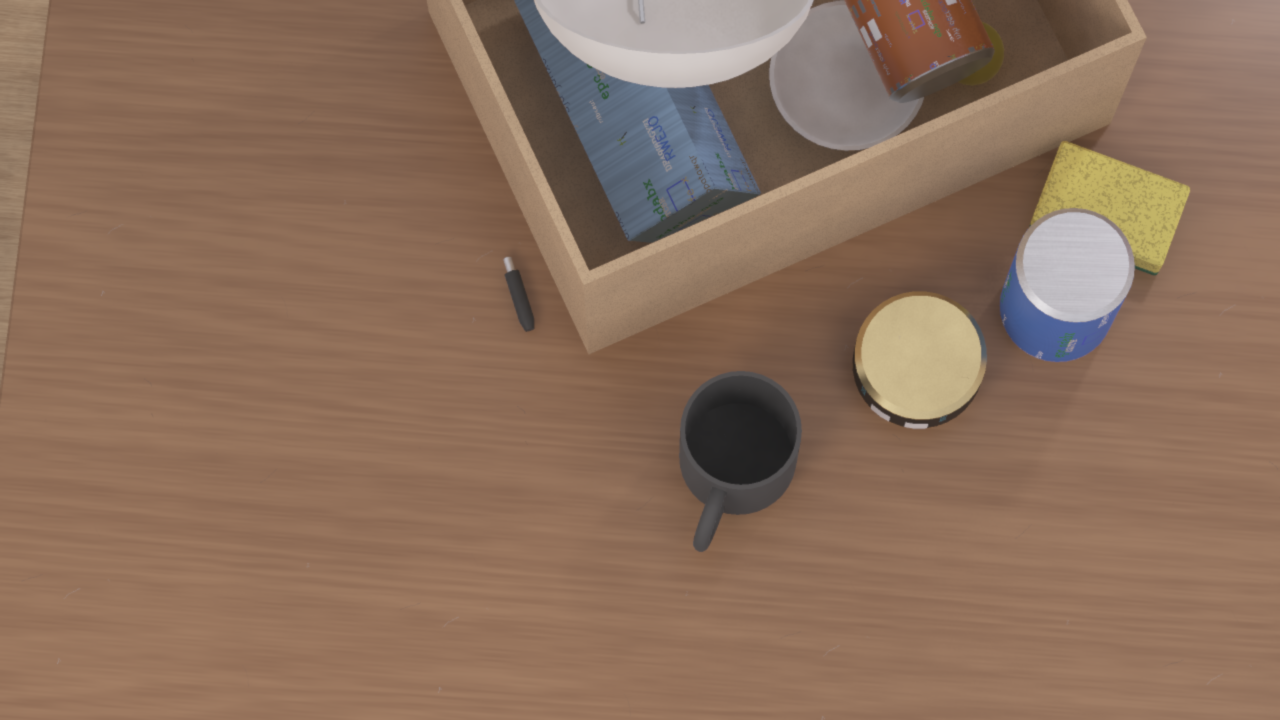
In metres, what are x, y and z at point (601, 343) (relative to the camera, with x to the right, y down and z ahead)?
(-0.025, -0.011, 2.204)

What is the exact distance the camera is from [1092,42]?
7.173 feet

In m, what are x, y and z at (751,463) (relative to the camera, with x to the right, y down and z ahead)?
(0.072, 0.067, 2.194)

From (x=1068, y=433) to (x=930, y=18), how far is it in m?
0.284

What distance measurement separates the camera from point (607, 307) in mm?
2126

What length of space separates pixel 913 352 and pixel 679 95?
0.731 ft

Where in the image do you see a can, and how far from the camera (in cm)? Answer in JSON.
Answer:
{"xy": [1066, 284], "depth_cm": 211.3}

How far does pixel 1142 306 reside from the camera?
222.3cm

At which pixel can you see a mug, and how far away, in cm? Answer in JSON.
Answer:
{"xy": [737, 447], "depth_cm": 219.7}

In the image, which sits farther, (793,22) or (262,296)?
(262,296)

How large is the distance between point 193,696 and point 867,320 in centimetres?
49.4

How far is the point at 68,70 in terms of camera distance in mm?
2266

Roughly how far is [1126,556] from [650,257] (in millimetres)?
380

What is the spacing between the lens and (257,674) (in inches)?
85.27

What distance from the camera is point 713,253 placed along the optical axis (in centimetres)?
211.7

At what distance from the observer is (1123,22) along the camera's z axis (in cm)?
209.9

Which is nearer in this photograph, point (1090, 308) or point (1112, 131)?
point (1090, 308)

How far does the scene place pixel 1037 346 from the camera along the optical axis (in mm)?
2186
